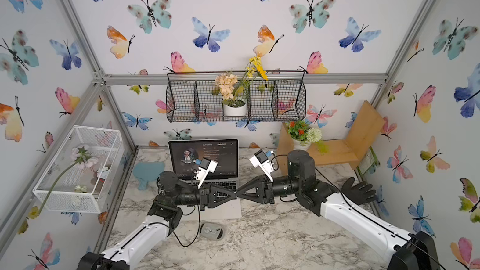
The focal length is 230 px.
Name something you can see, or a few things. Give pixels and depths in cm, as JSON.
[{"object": "white pot with beige flowers", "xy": [234, 100], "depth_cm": 91.0}, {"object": "yellow artificial flower", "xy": [255, 62], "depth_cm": 82.7}, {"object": "green and white leaflet", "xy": [369, 158], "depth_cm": 112.0}, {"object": "pink artificial flower with stem", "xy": [81, 156], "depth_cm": 73.4}, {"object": "green artificial plant with flowers", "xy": [299, 130], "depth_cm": 97.4}]
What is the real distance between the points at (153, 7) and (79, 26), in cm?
26.4
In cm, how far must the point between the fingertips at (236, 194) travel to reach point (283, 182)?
13.9
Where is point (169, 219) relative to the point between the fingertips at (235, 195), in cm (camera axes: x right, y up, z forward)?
-17.3, -5.6, -8.0
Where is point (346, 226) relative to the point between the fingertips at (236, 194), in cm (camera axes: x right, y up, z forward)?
25.1, -6.0, -14.0
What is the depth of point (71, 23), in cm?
78.0
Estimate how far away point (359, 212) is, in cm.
51.9
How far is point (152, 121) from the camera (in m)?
1.147
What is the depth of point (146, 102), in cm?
105.9
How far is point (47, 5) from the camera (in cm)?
69.2
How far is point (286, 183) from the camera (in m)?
0.646
